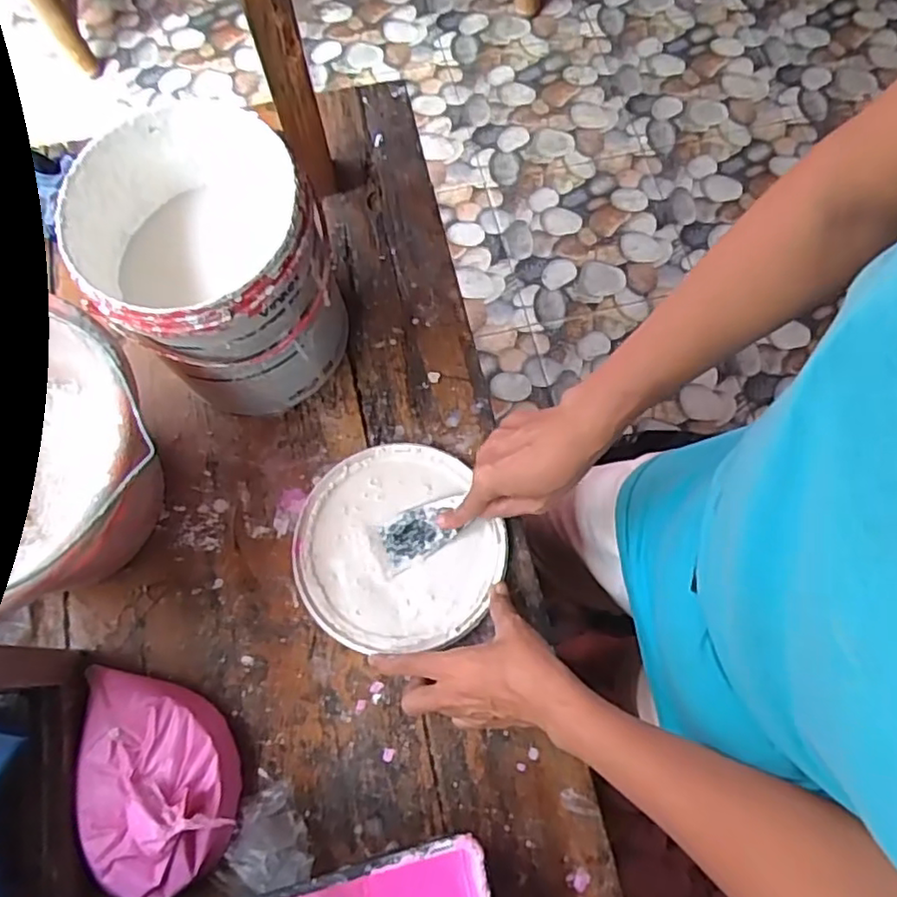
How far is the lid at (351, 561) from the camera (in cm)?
56.0
